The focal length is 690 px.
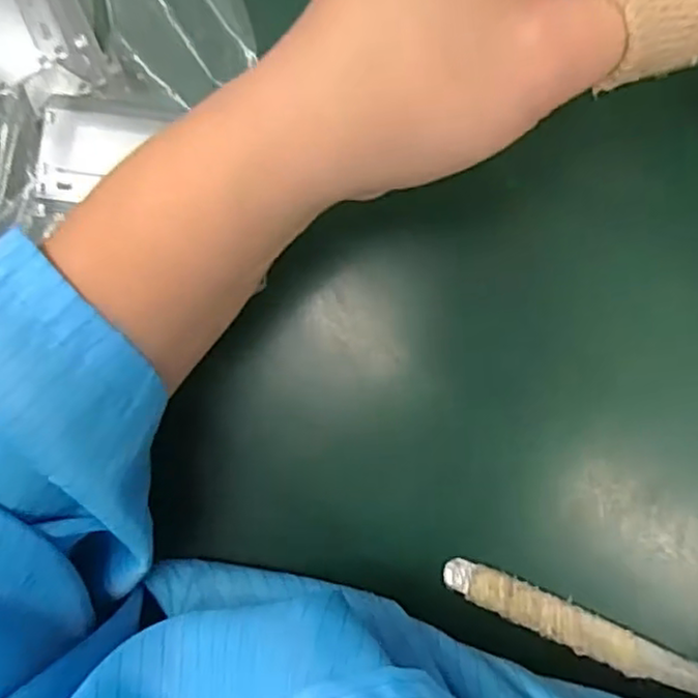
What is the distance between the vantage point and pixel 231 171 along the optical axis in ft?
0.526

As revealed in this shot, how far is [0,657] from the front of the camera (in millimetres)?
182

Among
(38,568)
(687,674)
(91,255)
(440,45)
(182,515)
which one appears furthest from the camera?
(182,515)

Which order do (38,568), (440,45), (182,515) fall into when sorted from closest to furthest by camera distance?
(440,45)
(38,568)
(182,515)

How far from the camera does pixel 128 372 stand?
0.601 feet

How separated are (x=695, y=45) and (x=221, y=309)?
0.134 metres

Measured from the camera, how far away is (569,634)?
229 millimetres

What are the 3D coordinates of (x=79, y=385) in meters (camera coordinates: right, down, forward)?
(-0.068, 0.010, 0.174)

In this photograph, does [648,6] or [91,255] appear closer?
[648,6]

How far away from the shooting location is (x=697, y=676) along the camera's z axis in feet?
0.740

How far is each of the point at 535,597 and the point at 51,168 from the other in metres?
0.216

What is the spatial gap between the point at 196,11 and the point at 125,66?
1.28 inches

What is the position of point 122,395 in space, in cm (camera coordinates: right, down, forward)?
(-6.0, 1.3, 18.4)

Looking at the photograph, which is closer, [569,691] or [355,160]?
[355,160]

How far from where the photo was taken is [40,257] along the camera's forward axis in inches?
6.86

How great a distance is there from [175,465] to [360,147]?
0.521ft

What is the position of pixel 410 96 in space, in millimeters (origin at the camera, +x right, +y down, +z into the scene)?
(13, -52, 144)

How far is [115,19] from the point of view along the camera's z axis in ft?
0.798

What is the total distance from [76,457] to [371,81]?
0.388ft

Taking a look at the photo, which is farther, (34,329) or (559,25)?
(34,329)

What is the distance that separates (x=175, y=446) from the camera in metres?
0.265

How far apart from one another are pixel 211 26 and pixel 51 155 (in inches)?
2.67

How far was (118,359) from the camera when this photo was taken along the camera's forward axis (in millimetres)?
179
